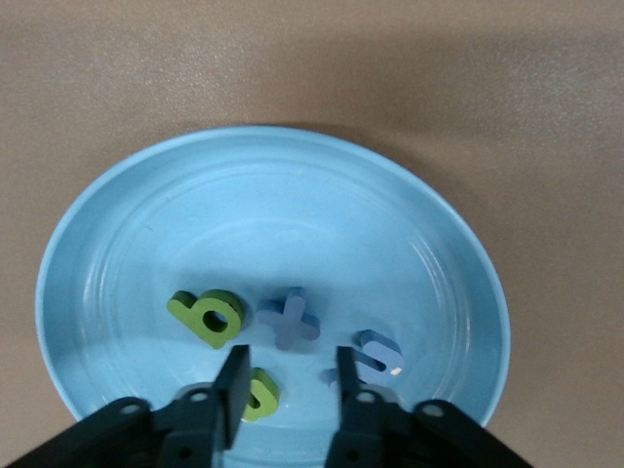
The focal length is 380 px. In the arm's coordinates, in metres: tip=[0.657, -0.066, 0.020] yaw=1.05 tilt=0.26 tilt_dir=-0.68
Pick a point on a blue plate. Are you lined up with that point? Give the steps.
Blue plate: at (292, 195)
Where the gripper would land: (295, 352)
Gap right in the image ≈ 0.002 m
Gap up in the image ≈ 0.079 m
Image right, in the arm's axes = (cos(yaw), sin(yaw)) = (cos(1.05), sin(1.05)) = (0.498, 0.867)
Image up, in the arm's axes = (-sin(yaw), cos(yaw)) = (-0.867, 0.498)
Move = gap right × image right + gap up × image up = 0.002 × (0.498, 0.867) + 0.079 × (-0.867, 0.498) = (-0.067, 0.041) m
New position = tip + move = (0.657, -0.066) + (-0.067, 0.041) = (0.590, -0.025) m
Length of the move = √((-0.067)² + 0.041²) = 0.079 m
Lined up (within 0.02 m)? 0.079 ≥ 0.02, so no
